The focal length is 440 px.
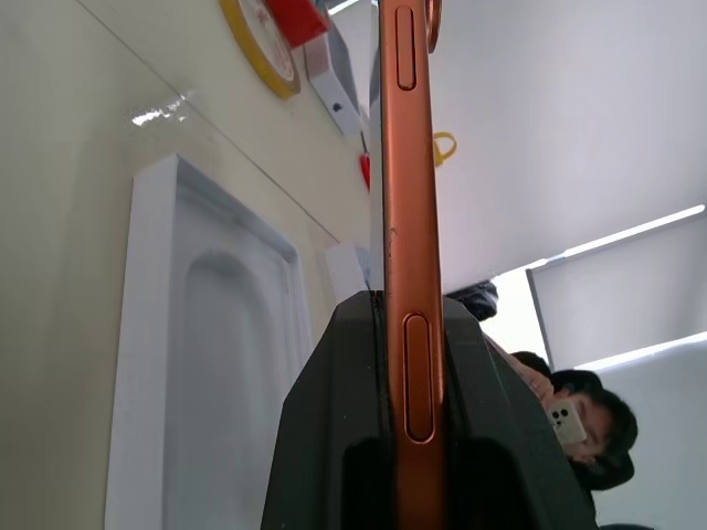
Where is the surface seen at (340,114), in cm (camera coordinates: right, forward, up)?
(-1.6, 52.2, 18.4)

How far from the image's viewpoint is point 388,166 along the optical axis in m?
0.074

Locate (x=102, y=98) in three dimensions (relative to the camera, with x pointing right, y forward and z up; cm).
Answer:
(-9.6, 16.5, 6.5)

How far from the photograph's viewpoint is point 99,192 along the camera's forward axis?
0.480ft

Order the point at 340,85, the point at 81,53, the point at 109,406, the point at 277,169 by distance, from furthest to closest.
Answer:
the point at 340,85
the point at 277,169
the point at 81,53
the point at 109,406

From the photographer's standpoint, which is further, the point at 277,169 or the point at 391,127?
the point at 277,169

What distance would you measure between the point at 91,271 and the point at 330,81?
0.415m

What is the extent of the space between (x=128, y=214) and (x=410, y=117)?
0.392 ft

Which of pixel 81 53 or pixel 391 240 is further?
pixel 81 53

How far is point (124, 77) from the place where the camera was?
0.183m

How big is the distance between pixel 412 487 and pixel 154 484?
0.297ft

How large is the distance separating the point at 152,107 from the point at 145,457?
149 mm

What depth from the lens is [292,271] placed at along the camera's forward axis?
0.261 meters

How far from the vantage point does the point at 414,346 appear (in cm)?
6.4

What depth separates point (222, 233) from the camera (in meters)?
0.206

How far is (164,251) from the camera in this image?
0.496 ft

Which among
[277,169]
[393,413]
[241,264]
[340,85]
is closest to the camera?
[393,413]

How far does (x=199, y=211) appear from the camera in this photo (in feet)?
0.634

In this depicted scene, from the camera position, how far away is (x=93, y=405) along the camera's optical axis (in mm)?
116

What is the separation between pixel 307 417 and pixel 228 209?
6.56 inches

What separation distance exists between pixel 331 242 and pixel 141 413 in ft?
0.821

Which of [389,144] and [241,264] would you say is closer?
[389,144]

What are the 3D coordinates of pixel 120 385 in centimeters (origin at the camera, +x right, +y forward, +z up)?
(-6.9, 12.8, -3.5)
